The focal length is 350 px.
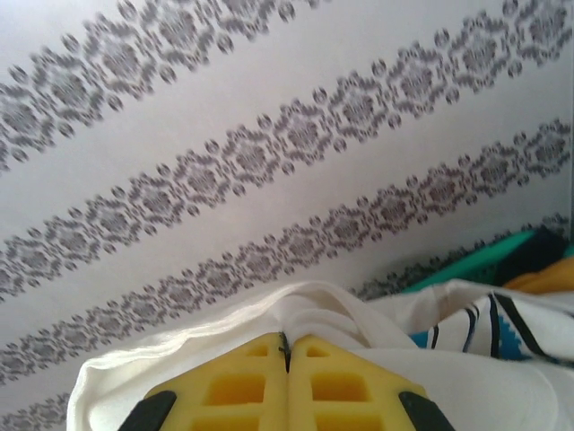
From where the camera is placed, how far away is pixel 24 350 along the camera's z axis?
1.687 ft

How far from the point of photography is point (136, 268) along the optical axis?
443 millimetres

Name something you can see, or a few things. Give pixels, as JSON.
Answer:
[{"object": "cream-white t-shirt", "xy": [386, 355]}]

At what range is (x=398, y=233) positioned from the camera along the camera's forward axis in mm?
438

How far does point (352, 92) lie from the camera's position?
1.111ft

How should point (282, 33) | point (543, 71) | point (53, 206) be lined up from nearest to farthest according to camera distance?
point (282, 33), point (543, 71), point (53, 206)

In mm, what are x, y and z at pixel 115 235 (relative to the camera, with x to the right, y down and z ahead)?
(-203, 19, 414)

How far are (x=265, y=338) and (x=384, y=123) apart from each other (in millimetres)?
317

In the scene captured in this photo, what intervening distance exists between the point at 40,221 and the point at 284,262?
11.31 inches

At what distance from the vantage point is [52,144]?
1.144 feet

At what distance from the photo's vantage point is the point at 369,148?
0.372 metres

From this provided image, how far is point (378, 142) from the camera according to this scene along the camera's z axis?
1.210 feet

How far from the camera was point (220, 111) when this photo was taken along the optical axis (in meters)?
0.343

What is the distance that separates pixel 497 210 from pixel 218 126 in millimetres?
343

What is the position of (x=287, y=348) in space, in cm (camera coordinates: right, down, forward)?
(0.0, 3.0, 8.1)

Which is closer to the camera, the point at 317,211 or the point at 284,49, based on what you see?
the point at 284,49

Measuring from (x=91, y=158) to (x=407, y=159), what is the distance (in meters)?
0.332

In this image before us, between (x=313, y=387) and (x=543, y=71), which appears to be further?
(x=543, y=71)
